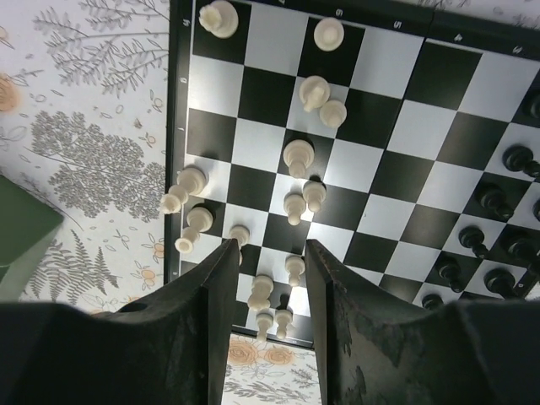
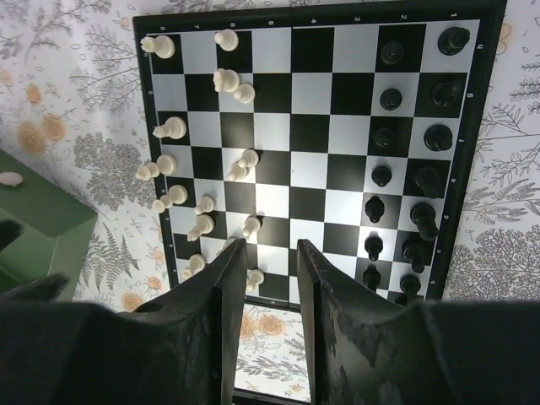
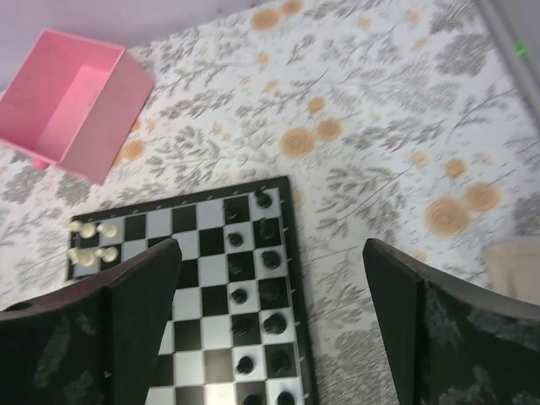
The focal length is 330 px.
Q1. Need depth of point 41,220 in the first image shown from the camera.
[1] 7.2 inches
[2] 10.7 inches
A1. [2] 10.7 inches

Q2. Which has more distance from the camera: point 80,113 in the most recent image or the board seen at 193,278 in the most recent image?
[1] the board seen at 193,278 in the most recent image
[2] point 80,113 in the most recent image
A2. [2] point 80,113 in the most recent image

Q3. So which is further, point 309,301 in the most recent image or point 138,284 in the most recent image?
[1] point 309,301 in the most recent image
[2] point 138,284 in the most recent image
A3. [1] point 309,301 in the most recent image

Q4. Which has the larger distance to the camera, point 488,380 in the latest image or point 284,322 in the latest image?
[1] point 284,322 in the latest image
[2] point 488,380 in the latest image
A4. [1] point 284,322 in the latest image

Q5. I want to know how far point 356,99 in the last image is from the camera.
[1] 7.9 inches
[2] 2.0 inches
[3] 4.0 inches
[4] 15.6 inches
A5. [4] 15.6 inches

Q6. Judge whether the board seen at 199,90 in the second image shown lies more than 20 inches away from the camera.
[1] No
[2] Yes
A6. [1] No

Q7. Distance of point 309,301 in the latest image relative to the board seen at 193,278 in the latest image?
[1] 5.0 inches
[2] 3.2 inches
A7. [1] 5.0 inches

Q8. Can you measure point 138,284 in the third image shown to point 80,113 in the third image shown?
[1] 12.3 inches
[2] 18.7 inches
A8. [2] 18.7 inches

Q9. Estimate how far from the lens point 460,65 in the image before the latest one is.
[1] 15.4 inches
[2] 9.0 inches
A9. [2] 9.0 inches

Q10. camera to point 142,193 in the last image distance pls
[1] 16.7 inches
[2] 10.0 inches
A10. [1] 16.7 inches

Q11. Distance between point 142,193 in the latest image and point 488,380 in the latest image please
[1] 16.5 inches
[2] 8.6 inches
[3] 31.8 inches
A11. [1] 16.5 inches

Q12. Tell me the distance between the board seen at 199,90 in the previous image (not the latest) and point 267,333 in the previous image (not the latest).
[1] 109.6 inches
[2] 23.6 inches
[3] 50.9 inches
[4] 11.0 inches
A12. [4] 11.0 inches

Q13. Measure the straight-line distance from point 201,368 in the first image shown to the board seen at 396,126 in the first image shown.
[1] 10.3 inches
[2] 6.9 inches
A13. [2] 6.9 inches

